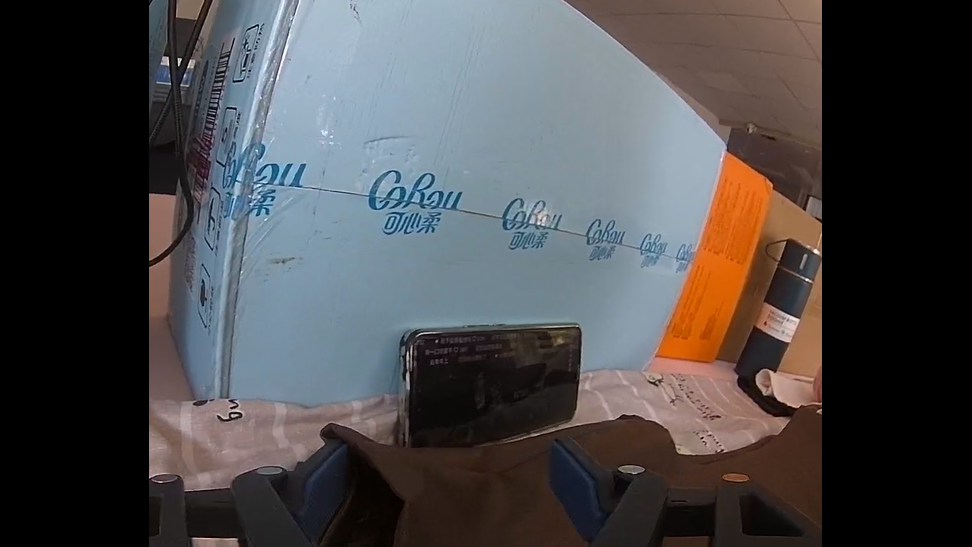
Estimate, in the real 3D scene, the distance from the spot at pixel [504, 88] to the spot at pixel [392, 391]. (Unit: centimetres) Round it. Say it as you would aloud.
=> Seventeen centimetres.
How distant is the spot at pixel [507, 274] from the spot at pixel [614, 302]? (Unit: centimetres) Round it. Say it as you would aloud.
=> Fourteen centimetres.
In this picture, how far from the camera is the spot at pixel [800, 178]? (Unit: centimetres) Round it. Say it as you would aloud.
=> Five hundred thirty-six centimetres.
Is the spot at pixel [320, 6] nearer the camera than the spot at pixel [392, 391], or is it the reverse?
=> The spot at pixel [320, 6].
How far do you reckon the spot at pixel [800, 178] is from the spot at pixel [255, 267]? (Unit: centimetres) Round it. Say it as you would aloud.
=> Six hundred eighty-eight centimetres.
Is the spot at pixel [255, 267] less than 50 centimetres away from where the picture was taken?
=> Yes.
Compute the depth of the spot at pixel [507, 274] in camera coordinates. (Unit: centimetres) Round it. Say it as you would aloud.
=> Twenty-nine centimetres.
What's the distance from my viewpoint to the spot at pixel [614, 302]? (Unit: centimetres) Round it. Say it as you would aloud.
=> Thirty-nine centimetres.
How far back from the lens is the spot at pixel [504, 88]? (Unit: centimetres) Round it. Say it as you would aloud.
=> Twenty-four centimetres.
